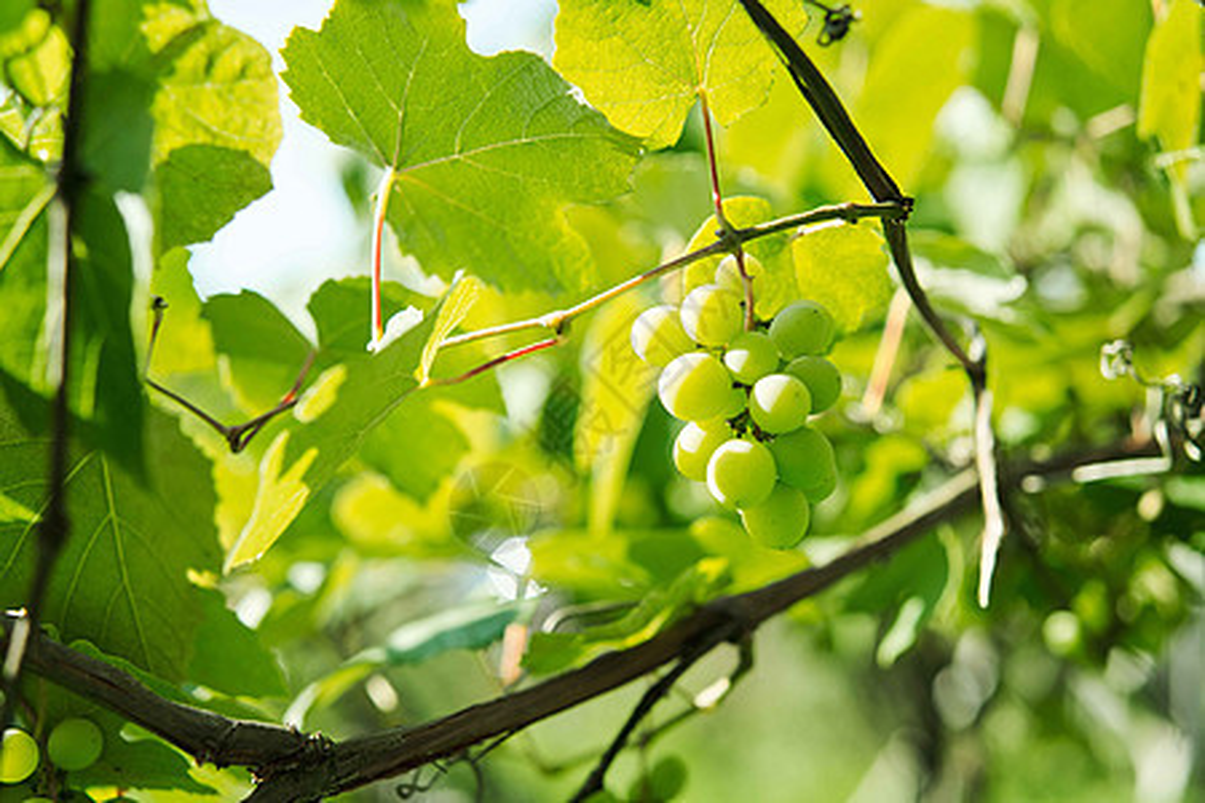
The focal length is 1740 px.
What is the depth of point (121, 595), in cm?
54.8
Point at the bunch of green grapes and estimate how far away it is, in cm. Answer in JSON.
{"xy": [748, 400], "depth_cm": 49.8}
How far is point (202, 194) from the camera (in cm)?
54.4
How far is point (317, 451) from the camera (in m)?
0.510
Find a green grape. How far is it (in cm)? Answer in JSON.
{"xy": [807, 461], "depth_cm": 48.8}
